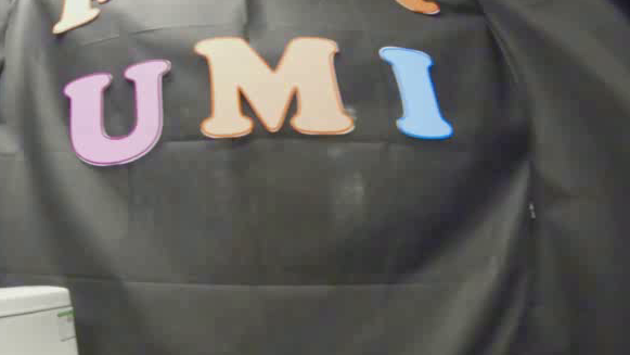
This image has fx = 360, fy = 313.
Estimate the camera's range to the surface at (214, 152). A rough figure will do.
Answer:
0.75 meters
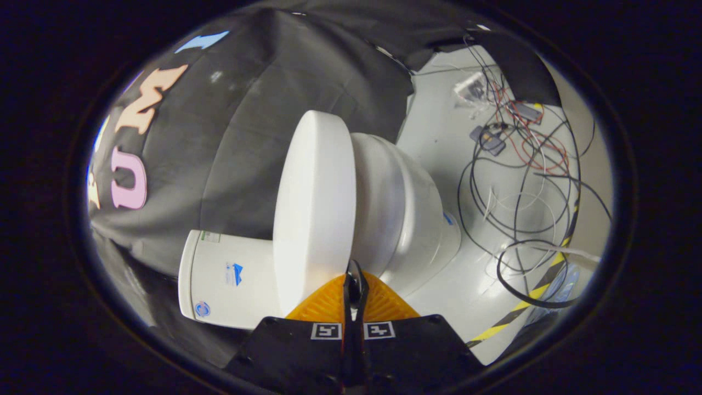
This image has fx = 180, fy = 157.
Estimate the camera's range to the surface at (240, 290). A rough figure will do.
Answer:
0.31 meters
